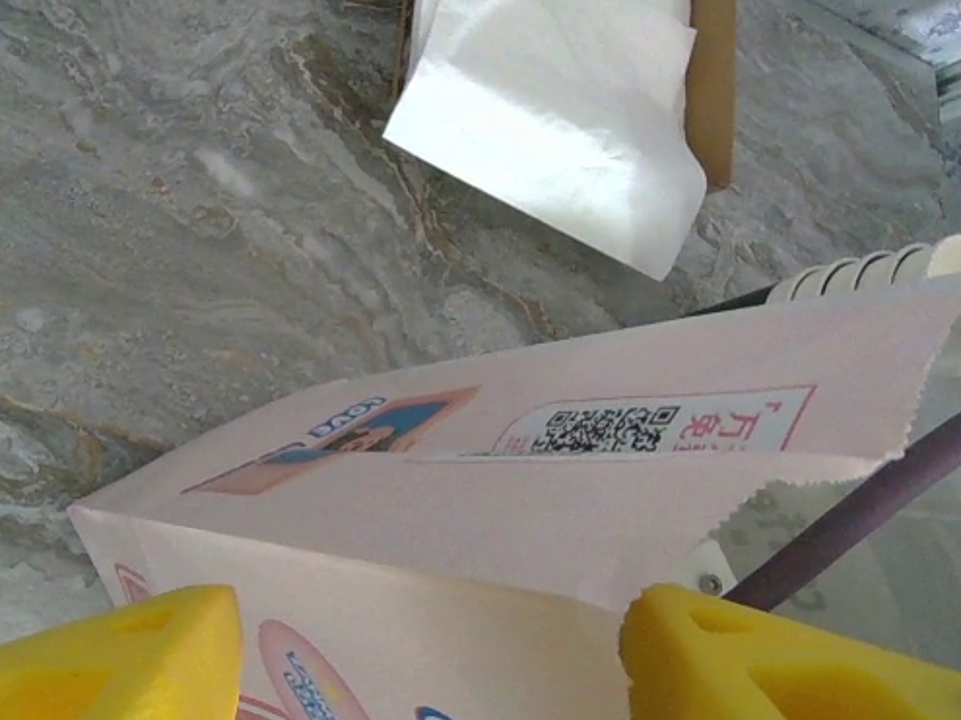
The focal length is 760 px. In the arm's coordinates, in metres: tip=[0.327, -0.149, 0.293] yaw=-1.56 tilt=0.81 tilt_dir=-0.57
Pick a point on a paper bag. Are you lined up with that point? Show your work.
Paper bag: at (437, 536)
Spot straight below the gripper: (201, 561)
Gap right in the image ≈ 0.021 m
Gap up in the image ≈ 0.010 m
Image right, in the arm's axes = (cos(yaw), sin(yaw)) = (cos(-1.56), sin(-1.56)) = (0.011, -1.000)
Image up, in the arm's axes = (-sin(yaw), cos(yaw)) = (1.000, 0.011)
Move = gap right * image right + gap up * image up = 0.021 * (0.011, -1.000) + 0.010 * (1.000, 0.011) = (0.010, -0.021) m
Goal = tip + move = (0.327, -0.149) + (0.010, -0.021) = (0.337, -0.170) m
Distance to move = sqrt(0.010^2 + (-0.021)^2) = 0.023 m
Lined up (within 0.02 m)? 0.023 >= 0.02, so no
